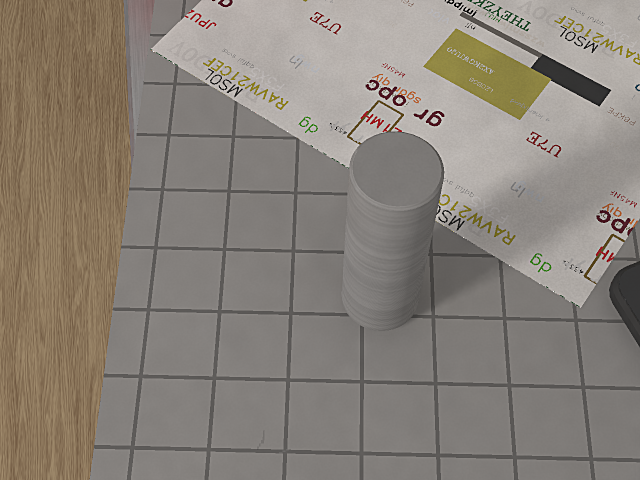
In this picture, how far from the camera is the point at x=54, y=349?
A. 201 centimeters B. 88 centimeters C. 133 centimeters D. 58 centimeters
C.
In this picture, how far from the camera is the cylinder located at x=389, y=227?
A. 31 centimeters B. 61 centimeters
A.
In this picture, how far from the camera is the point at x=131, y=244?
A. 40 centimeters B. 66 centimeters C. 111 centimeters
A.
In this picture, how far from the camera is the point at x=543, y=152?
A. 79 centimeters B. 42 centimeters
B.
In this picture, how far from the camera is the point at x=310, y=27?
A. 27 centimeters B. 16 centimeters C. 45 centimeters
C.
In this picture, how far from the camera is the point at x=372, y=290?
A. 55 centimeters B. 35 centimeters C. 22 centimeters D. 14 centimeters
B.
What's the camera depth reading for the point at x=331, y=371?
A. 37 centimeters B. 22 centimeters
A.
